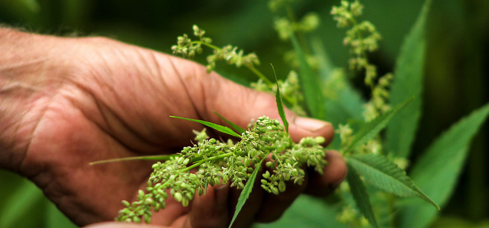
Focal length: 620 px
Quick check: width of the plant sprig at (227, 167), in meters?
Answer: approx. 0.031m
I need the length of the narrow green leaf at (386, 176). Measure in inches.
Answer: approx. 2.0in
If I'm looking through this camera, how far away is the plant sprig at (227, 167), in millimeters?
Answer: approx. 295mm
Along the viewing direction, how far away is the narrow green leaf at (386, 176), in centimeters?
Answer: approx. 30.5cm
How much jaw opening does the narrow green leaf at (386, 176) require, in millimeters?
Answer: approx. 14mm
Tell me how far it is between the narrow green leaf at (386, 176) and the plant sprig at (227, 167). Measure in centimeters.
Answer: approx. 7.9cm
